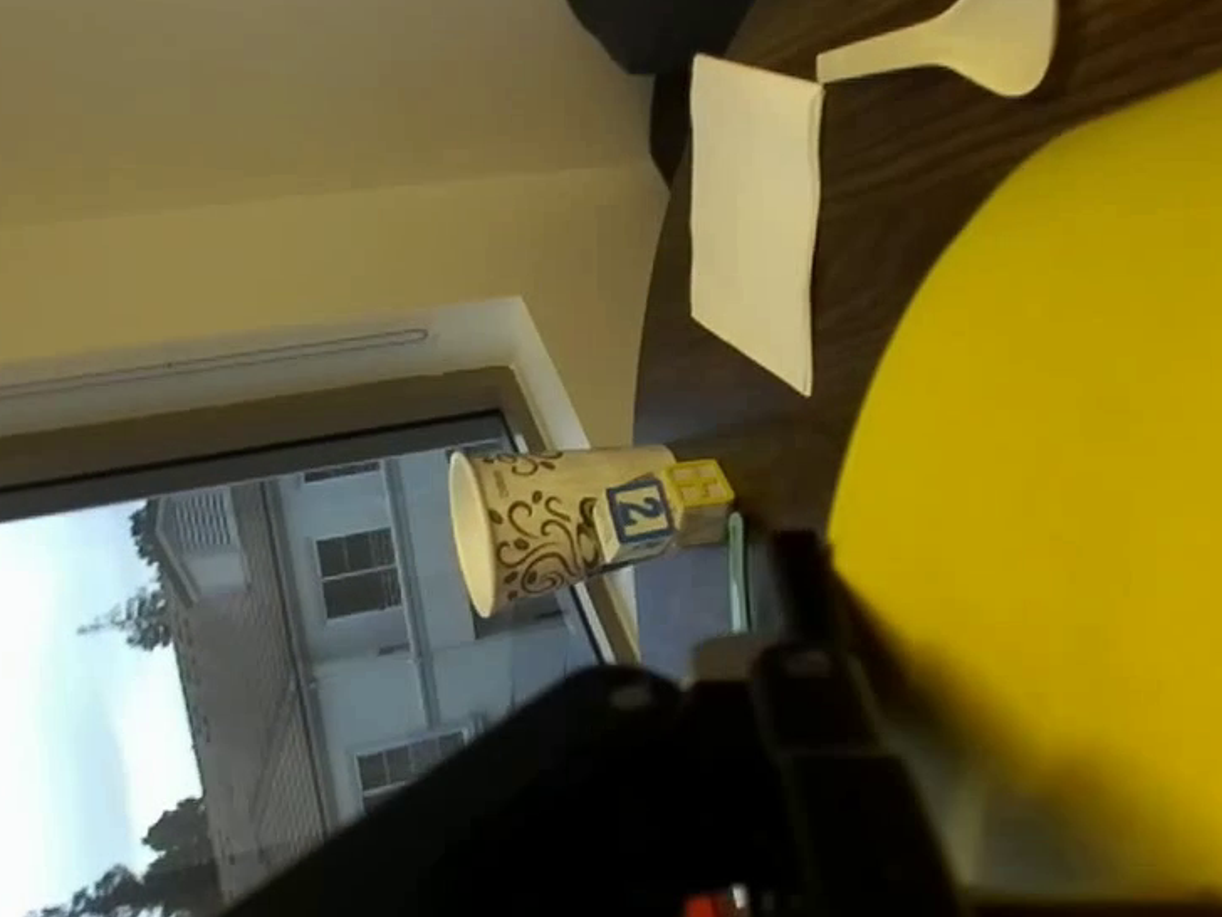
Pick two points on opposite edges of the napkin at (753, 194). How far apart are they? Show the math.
Physical size ≈ 12.3 cm
Endpoints: (747, 354), (758, 69)
Apparent size = √((758 - 747)² + (354 - 69)²) = 285 px
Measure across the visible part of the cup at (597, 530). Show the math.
Physical size ≈ 14.6 cm
Endpoints: (455, 534), (722, 527)
Apparent size = √((722 - 455)² + (534 - 527)²) = 267 px
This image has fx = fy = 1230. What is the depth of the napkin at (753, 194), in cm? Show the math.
Depth = focal length · physical size / apparent size = 1230 · 12.3 / 285 = 53.1 cm
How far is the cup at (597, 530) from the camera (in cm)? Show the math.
Depth = focal length · physical size / apparent size = 1230 · 14.6 / 267 = 67.3 cm
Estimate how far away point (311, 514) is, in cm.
170.2
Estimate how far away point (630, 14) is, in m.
1.649
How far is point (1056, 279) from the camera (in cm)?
13.8
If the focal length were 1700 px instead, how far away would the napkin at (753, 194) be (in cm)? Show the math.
Depth = focal length · physical size / apparent size = 1700 · 12.3 / 285 = 73.4 cm
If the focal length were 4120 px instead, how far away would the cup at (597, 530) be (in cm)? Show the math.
Depth = focal length · physical size / apparent size = 4120 · 14.6 / 267 = 225.3 cm
